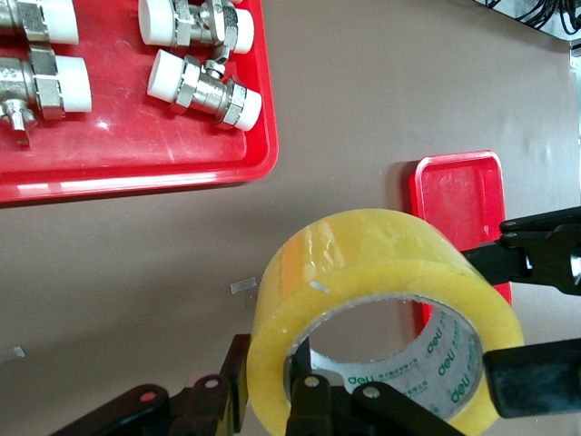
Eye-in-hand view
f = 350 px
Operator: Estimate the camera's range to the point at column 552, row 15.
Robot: Around 845 millimetres.
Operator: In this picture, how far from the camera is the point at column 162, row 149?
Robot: It's roughly 343 millimetres from the lens.
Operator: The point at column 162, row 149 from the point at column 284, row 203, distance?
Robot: About 151 millimetres, straight-line.
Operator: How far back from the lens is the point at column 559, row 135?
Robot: Somewhere near 918 millimetres.
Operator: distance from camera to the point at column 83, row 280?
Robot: Depth: 306 millimetres.
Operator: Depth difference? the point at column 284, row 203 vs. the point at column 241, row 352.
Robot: Around 282 millimetres, I think.
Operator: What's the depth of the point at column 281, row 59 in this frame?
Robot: Looks like 423 millimetres.
